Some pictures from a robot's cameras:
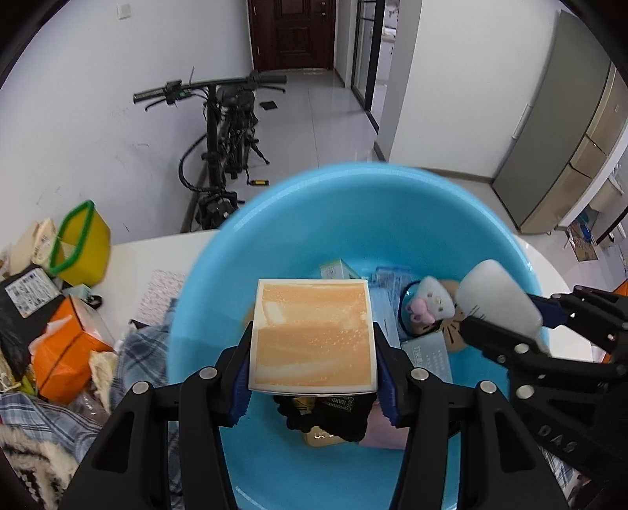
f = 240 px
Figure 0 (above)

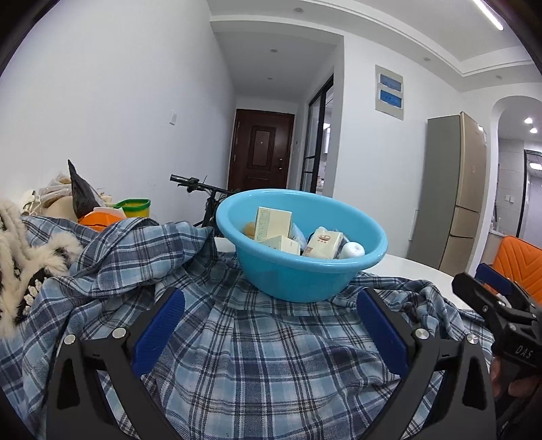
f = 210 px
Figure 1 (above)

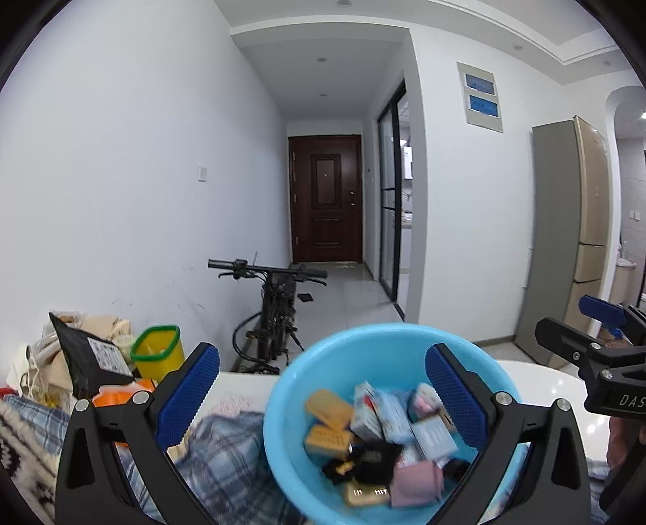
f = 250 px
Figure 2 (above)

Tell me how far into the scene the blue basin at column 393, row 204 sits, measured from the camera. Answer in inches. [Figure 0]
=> 7.5 inches
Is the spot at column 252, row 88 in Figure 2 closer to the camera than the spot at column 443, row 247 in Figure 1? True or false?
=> false
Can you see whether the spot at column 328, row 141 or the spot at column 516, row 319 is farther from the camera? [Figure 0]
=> the spot at column 328, row 141
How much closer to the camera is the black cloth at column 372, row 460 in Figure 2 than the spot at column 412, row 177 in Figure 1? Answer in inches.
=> 54.0 inches
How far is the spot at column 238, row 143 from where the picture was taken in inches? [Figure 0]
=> 44.0 inches
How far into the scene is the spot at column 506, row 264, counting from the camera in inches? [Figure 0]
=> 6.4 inches
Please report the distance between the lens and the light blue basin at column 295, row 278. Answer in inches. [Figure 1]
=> 10.7 inches
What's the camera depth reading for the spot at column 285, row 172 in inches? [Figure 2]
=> 139.7 inches
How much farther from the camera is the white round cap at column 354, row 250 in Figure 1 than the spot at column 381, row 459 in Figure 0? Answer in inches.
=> 5.5 inches
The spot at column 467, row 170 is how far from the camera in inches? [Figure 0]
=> 57.2 inches
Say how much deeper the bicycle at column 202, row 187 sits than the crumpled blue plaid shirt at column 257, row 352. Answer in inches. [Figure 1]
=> 31.4 inches
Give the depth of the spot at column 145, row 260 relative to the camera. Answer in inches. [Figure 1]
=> 8.6 inches
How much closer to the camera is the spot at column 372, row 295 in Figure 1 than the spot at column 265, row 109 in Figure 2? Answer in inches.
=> 82.5 inches
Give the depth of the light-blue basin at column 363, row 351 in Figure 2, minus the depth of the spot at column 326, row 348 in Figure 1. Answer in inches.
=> 5.7 inches
